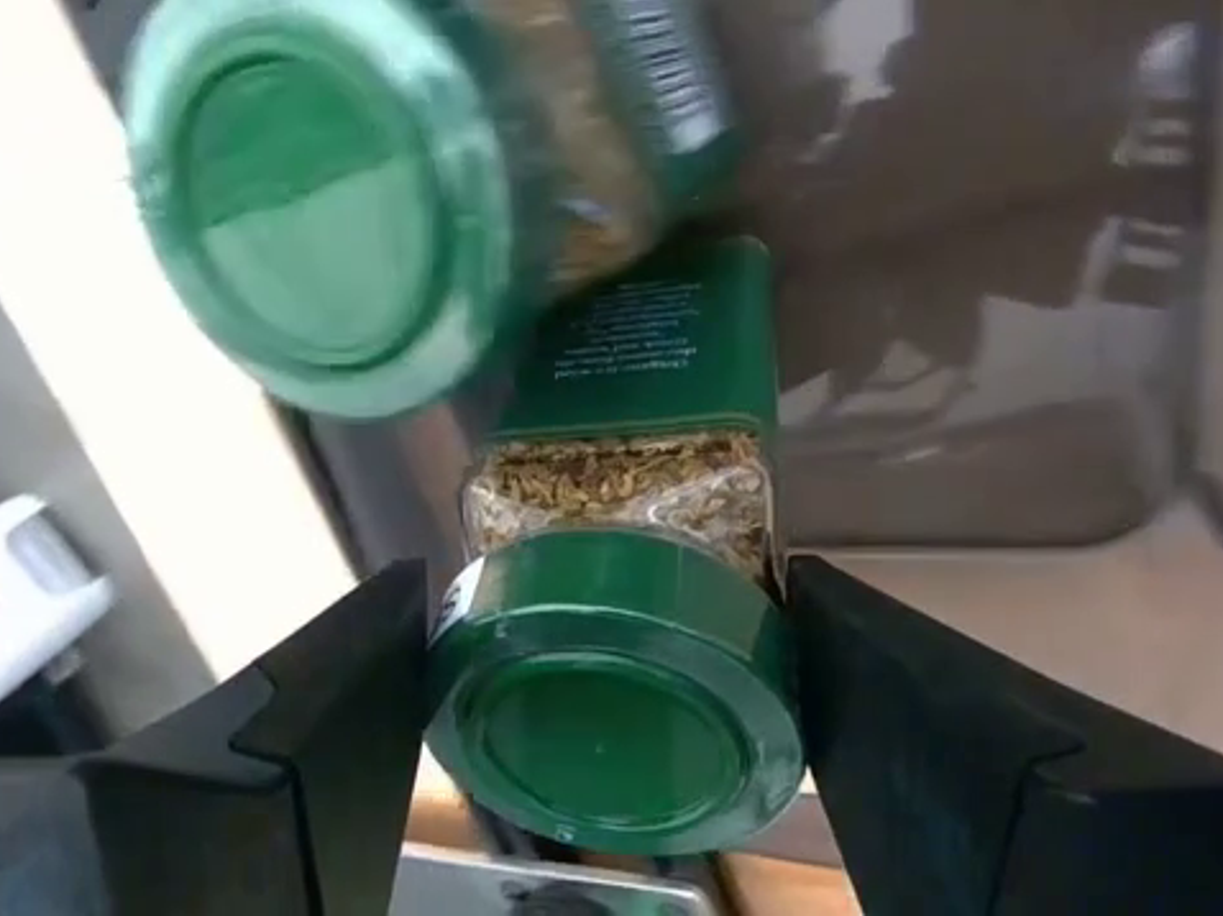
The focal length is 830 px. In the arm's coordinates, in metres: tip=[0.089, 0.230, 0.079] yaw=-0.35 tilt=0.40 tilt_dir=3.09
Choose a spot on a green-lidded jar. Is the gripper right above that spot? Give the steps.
Green-lidded jar: at (617, 663)
Spot straight below the gripper: (597, 607)
Gap right in the image ~ 0.009 m
Gap up in the image ~ 0.011 m (measured parallel to the ground, though from here the point appears below the landing spot)
Image right, in the arm's axes = (cos(yaw), sin(yaw)) = (cos(-0.35), sin(-0.35)) = (0.939, -0.343)
Image up, in the arm's axes = (-sin(yaw), cos(yaw)) = (0.343, 0.939)
Move = gap right * image right + gap up * image up = 0.009 * (0.939, -0.343) + 0.011 * (0.343, 0.939) = (0.012, 0.007) m
Goal = tip + move = (0.089, 0.230) + (0.012, 0.007) = (0.101, 0.237) m
Distance to move = sqrt(0.012**2 + 0.007**2) = 0.014 m
Lined up (within 0.02 m)? 0.014 < 0.02, so yes
